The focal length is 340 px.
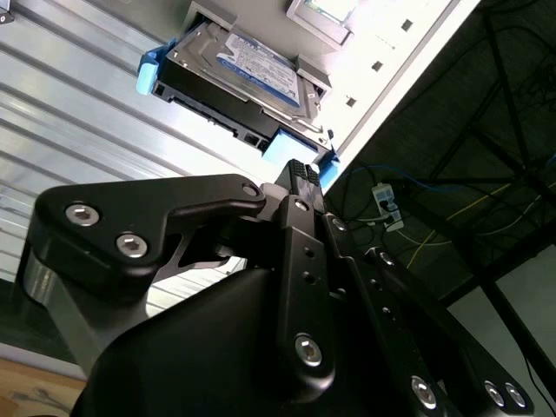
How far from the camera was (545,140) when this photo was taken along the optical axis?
48.25 inches

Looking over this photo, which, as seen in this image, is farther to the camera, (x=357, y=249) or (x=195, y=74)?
(x=195, y=74)

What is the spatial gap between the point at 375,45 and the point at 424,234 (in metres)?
1.31

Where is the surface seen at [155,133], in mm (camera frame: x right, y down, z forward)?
(-127, -77, 357)

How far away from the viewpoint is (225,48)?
22.5 centimetres

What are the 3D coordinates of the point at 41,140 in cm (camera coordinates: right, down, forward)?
(-25.1, -7.1, 36.2)

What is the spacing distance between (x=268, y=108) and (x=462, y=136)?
122.4cm

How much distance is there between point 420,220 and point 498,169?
1.107 ft

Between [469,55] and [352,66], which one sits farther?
[469,55]

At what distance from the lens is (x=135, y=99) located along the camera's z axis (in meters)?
0.34

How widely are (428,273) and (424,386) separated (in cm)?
170.9

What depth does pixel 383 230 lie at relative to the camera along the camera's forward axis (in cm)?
145.8

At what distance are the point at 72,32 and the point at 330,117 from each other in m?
0.25

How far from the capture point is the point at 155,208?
85 millimetres

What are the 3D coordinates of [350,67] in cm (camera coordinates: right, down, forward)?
(6.8, -12.9, 31.6)

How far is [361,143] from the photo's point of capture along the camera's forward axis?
362 millimetres

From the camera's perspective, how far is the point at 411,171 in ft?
4.27

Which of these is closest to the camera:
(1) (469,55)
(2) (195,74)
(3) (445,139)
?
(2) (195,74)

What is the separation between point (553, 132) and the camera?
1209 mm

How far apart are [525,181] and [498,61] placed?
1.261 feet

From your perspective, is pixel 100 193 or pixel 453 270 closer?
pixel 100 193

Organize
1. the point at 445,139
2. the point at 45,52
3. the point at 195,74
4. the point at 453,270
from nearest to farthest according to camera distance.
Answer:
1. the point at 195,74
2. the point at 45,52
3. the point at 445,139
4. the point at 453,270

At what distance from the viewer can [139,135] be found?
358 mm
